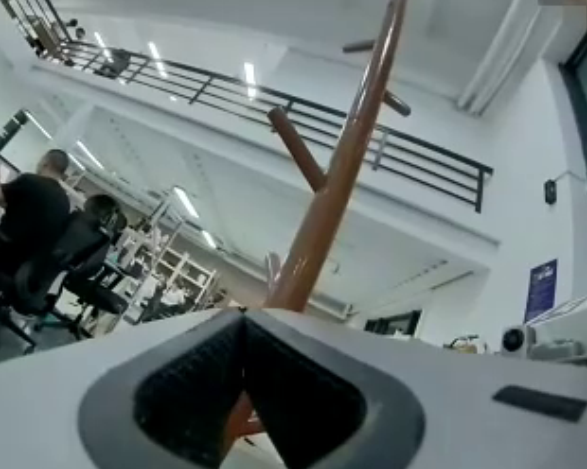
Question: In the actual world, the spot at pixel 0,348 is how far from the spot at pixel 86,222 in m?
Answer: 0.99 meters

Question: ok so the spot at pixel 86,222 and the spot at pixel 375,210, which one is further away from the camera in this shot
Answer: The spot at pixel 375,210

Question: Estimate the distance between the camera and the spot at pixel 0,348. Give it in m.
Answer: 1.20 meters

Question: Checking: how far is the spot at pixel 411,44 from my camera right now in m?
Answer: 3.99 meters

Question: does the spot at pixel 472,123 exceed 5 meters in distance from the camera
Write 1 for yes and 0 for no.
Answer: 0

Question: depth of the spot at pixel 442,36
Give it in m.
Answer: 3.67 meters

Question: Checking: how far is the spot at pixel 461,165 from my camera right now in m?
Answer: 3.44 meters

Question: I'd like to know the distance between the spot at pixel 442,36 and the spot at pixel 461,165. Give it in m.
Answer: 2.18 meters

